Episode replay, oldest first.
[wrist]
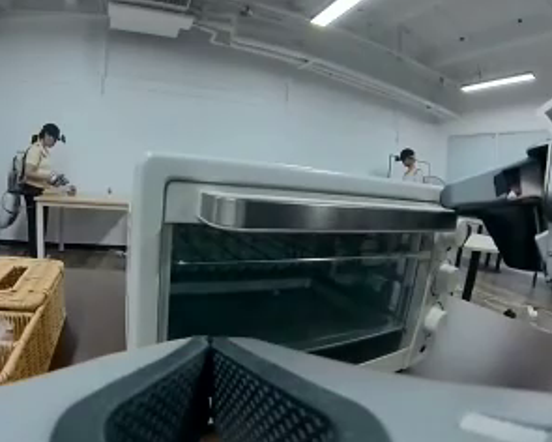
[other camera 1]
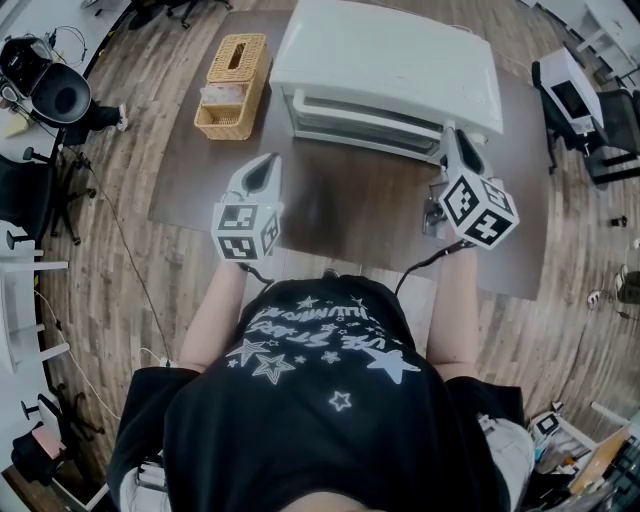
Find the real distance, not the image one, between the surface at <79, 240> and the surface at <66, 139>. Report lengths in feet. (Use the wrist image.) ~4.2 ft
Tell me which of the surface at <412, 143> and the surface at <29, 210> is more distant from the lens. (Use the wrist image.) the surface at <412, 143>
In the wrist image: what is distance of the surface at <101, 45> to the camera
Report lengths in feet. ~8.9 ft
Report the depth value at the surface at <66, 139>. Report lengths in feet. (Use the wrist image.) ~8.8 ft
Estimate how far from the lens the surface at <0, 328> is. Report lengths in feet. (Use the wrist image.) ~0.6 ft
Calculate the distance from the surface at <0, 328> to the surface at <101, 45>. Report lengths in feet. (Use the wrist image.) ~12.7 ft
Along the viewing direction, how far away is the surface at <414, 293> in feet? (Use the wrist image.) ~1.2 ft
